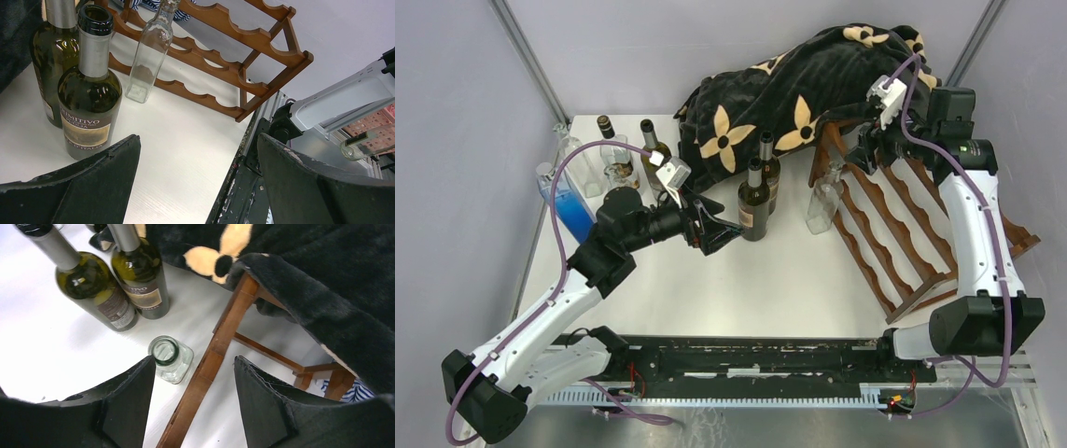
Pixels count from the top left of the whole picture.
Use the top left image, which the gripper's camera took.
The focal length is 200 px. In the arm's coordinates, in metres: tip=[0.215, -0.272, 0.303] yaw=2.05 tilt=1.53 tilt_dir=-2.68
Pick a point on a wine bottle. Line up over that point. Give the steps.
Wine bottle: at (91, 112)
Where the gripper would land: (133, 211)
Gap right in the picture ≈ -0.093 m
Gap up in the picture ≈ 0.071 m
Picture right, in the arm's axes = (cos(yaw), sin(yaw)) = (cos(2.05), sin(2.05)) = (-0.461, 0.887)
Picture up, in the arm's axes = (-sin(yaw), cos(yaw)) = (-0.887, -0.461)
Move = gap right · picture right + gap up · picture up = -0.093 · (-0.461, 0.887) + 0.071 · (-0.887, -0.461) = (-0.020, -0.115) m
Goal = tip + move = (0.215, -0.272) + (-0.020, -0.115) = (0.195, -0.387) m
Distance to move = √((-0.020)² + (-0.115)²) = 0.117 m
Lined up to begin with (within 0.02 m)? 0.117 ≥ 0.02, so no
